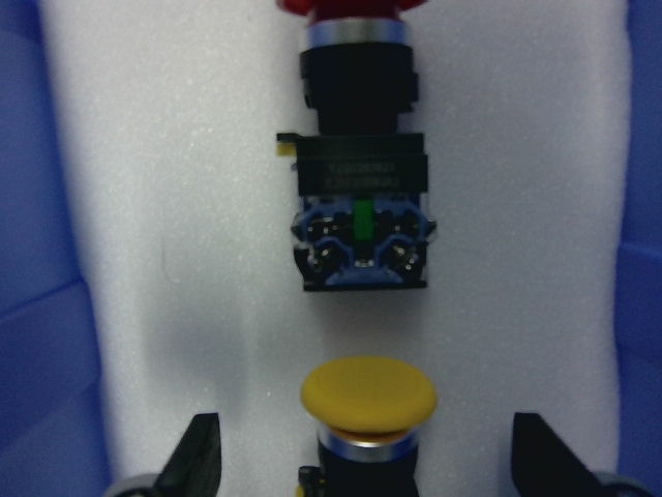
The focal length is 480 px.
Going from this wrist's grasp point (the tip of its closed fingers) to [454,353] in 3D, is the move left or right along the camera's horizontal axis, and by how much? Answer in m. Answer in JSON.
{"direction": "right", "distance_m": 0.027}

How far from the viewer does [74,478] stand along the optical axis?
0.467ft

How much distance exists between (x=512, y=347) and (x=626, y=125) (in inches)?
2.99

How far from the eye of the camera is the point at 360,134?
0.391ft

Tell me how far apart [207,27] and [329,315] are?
94mm

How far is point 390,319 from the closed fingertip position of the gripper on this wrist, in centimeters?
3.6

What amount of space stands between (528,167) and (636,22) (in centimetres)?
4.9

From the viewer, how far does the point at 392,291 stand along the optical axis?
15.3 centimetres

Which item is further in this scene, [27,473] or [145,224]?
[145,224]

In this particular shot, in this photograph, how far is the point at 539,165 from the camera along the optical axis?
0.481 feet

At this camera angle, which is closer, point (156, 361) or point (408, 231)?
point (408, 231)

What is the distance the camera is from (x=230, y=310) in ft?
0.503

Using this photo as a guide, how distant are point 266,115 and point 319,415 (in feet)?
0.292

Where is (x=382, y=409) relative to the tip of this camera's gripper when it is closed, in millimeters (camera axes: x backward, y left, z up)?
(29, -1, 14)

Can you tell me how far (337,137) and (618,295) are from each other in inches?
4.09

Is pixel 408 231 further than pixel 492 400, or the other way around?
pixel 492 400

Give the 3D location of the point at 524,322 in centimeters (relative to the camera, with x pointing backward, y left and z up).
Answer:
(-15.4, -6.2, -2.3)

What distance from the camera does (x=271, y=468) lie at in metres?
0.162

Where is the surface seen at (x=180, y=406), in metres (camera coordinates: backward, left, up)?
(-0.158, 0.051, -0.051)

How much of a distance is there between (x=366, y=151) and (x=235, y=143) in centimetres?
4.8

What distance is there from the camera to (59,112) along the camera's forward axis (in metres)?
0.143

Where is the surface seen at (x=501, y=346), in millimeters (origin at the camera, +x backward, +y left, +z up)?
(-156, -54, -31)

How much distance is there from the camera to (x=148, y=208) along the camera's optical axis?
14.8cm

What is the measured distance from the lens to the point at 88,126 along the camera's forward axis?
5.66 inches
